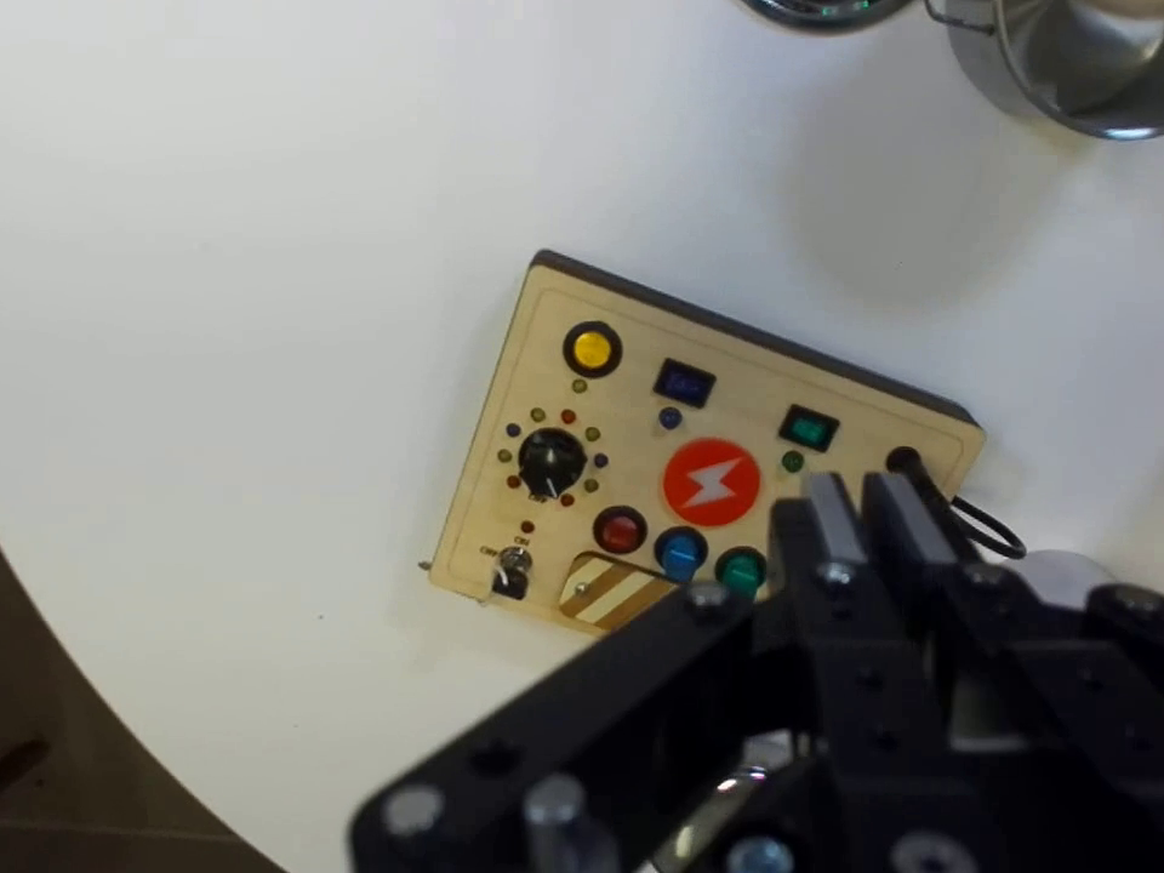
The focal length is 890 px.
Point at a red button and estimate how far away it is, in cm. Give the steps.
Location: (713, 468)
Opposite edges: (663, 482), (759, 482)
Apparent size = 759 - 663 = 96 px
True size ≈ 3.9 cm
Distance = focal length * true size / apparent size = 890 * 3.9 / 96 = 36.2 cm
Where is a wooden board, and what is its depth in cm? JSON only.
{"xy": [771, 374], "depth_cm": 34.6}
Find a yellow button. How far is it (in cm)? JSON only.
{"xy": [594, 349], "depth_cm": 33.9}
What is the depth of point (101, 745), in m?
1.317
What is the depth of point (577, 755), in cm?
9.2
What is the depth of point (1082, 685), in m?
0.098
